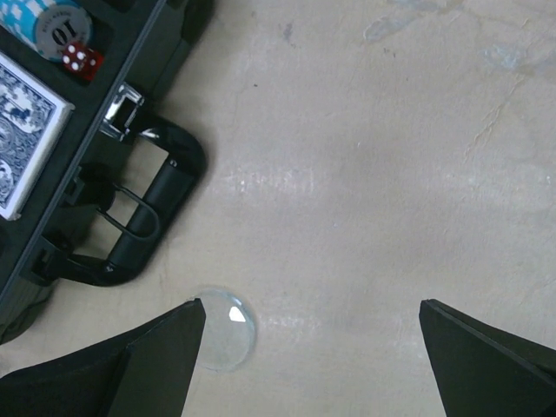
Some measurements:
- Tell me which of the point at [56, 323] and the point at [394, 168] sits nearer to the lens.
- the point at [394, 168]
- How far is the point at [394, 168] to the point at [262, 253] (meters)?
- 0.112 metres
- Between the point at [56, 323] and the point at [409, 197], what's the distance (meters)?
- 0.313 metres
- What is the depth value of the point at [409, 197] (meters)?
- 0.246 metres
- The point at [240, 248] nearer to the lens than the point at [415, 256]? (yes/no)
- no
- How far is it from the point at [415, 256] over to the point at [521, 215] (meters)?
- 0.072 metres
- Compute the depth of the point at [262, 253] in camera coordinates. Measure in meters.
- 0.280 metres
